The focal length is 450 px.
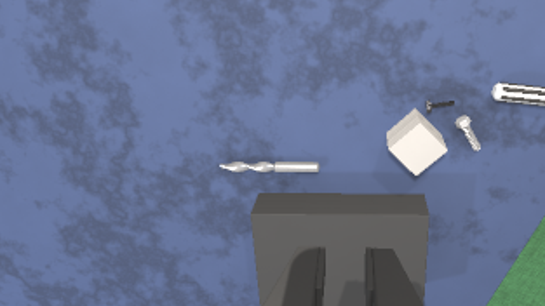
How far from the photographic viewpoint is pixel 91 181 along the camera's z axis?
536mm

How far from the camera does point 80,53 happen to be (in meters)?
0.471

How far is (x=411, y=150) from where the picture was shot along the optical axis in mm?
409

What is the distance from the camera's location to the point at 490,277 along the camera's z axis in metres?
0.500

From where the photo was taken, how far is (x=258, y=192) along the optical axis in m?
0.505

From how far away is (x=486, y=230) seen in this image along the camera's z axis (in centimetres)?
47.5

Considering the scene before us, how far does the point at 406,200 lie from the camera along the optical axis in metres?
0.460

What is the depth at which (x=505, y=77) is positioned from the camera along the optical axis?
40.0 centimetres
